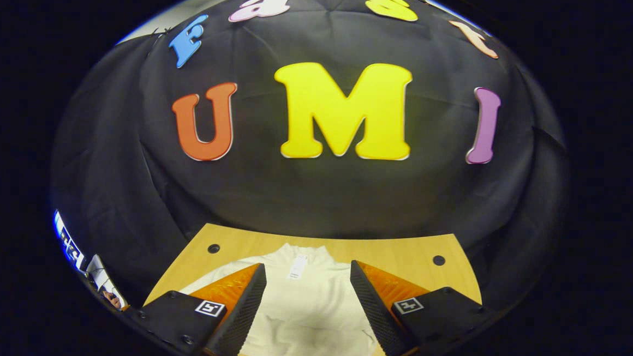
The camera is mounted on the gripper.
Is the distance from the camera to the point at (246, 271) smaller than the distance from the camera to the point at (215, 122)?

Yes

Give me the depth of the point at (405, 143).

Around 0.467m

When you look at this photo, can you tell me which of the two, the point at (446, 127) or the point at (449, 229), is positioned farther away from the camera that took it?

The point at (449, 229)

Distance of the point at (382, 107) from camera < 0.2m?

No

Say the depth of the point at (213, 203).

Around 0.668m

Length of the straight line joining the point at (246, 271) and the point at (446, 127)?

Around 0.620m

